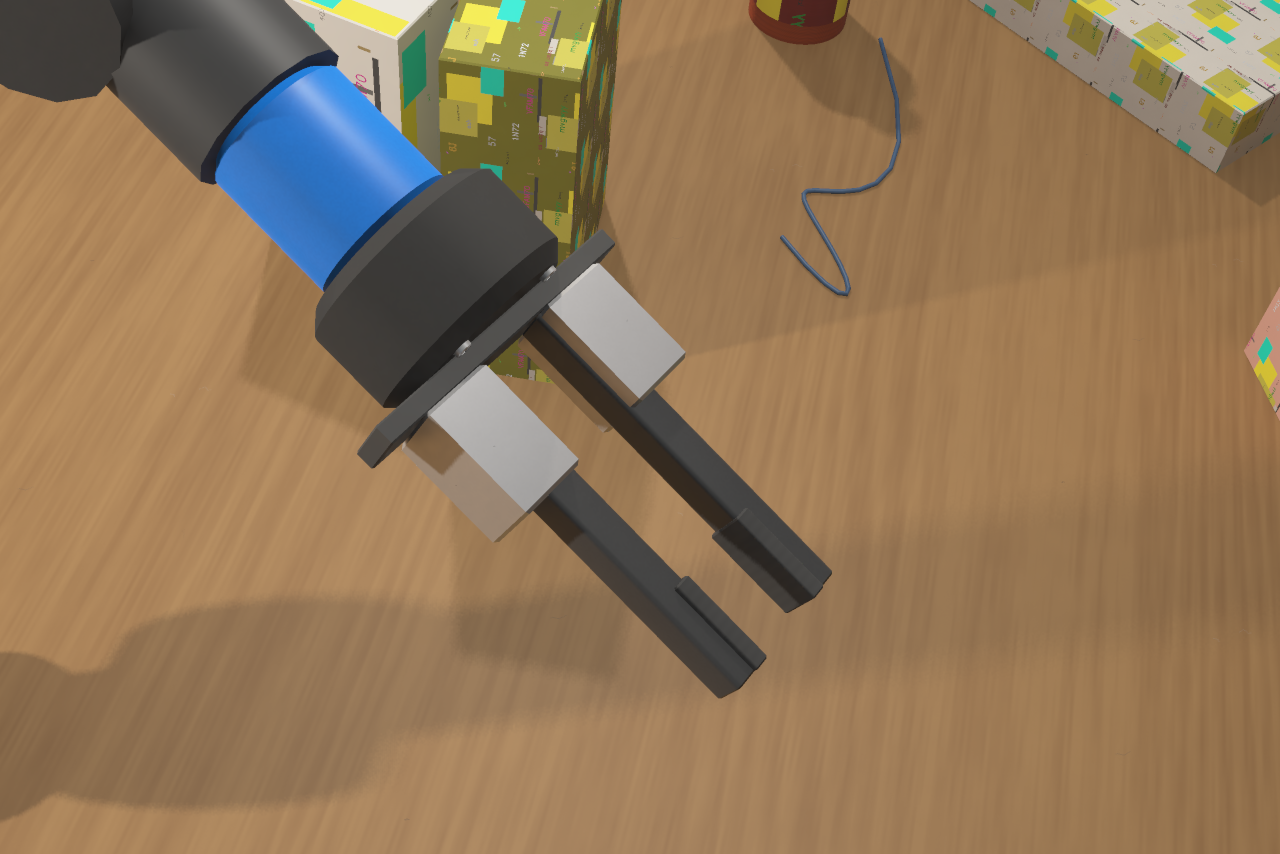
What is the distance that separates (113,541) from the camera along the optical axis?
0.79 m

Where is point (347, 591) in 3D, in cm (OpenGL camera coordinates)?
(-14.3, -8.1, -77.8)

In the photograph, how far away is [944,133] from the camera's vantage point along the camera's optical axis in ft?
3.40

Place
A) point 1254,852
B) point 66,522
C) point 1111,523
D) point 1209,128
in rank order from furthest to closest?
point 1209,128, point 1111,523, point 66,522, point 1254,852

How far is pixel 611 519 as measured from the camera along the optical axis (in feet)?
1.31

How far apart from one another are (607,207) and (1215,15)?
43.6 centimetres

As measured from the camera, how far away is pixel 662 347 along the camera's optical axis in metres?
0.42

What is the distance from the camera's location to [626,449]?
2.783ft

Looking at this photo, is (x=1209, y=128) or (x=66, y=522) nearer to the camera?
(x=66, y=522)

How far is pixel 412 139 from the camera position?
33.40 inches

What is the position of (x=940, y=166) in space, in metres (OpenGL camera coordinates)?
(0.192, 0.166, -1.014)

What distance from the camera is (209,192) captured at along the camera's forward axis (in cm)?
94.6

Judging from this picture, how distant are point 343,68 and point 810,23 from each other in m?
0.38

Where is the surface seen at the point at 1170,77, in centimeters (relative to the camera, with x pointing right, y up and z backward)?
(34.2, 22.5, -102.4)

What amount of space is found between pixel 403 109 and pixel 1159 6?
1.761 feet

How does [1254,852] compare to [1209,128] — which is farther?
[1209,128]

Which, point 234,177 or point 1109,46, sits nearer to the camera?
point 234,177

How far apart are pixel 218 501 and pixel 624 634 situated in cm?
21.8

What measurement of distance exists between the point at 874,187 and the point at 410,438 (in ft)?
2.14

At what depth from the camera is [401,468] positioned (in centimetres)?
82.8

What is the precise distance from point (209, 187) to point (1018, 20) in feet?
1.83

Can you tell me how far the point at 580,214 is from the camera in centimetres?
81.9

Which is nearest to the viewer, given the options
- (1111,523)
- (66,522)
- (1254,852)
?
(1254,852)
